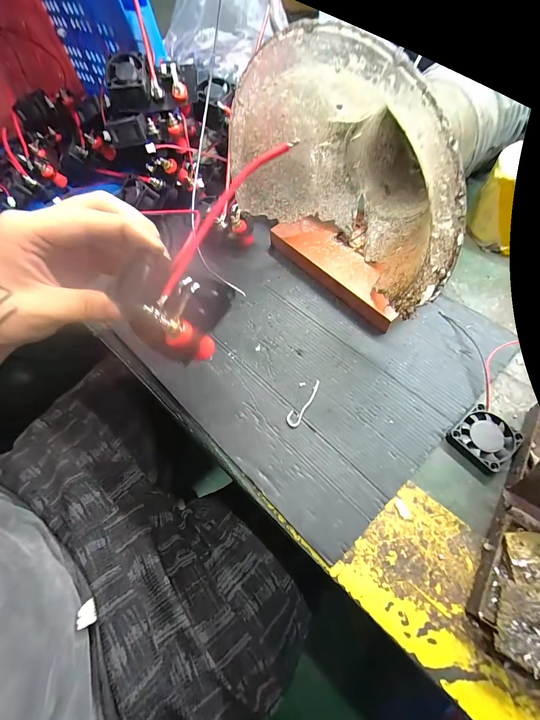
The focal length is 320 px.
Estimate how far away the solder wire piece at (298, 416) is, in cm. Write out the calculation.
Edge pixels: (317, 379), (290, 427)
Real size: about 4.8 cm
Apparent size = sqrt((317 - 290)^2 + (427 - 379)^2) = 55 px
Depth = focal length * real size / apparent size = 320 * 4.8 / 55 = 27.9 cm
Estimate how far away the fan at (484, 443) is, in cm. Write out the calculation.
Edge pixels: (460, 419), (510, 460)
Real size: about 5.1 cm
Apparent size = sqrt((510 - 460)^2 + (460 - 419)^2) = 65 px
Depth = focal length * real size / apparent size = 320 * 5.1 / 65 = 25.1 cm
